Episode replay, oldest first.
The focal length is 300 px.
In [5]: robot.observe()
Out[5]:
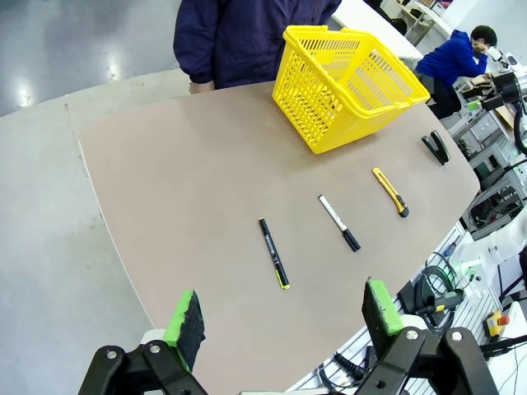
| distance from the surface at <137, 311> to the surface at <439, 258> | 122.6 cm |
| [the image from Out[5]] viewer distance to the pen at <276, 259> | 51.0 cm |
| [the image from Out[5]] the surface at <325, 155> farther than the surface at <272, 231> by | 13.6 cm |
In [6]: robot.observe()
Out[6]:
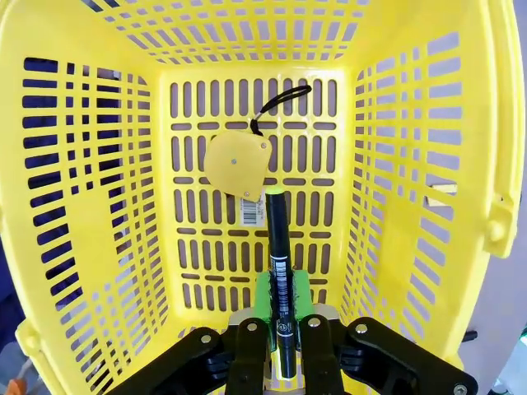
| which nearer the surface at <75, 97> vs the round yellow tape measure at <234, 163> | The surface at <75, 97> |
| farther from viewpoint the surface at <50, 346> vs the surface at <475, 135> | The surface at <50, 346> |
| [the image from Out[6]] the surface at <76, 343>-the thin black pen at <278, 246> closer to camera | The thin black pen at <278, 246> |
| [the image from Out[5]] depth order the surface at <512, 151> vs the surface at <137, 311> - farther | The surface at <512, 151> |
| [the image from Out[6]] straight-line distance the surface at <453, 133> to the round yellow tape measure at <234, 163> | 18.4 cm |
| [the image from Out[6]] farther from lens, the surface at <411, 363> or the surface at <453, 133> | The surface at <453, 133> |
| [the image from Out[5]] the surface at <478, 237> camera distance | 209.7 cm |
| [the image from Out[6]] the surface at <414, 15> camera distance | 12.8 cm |
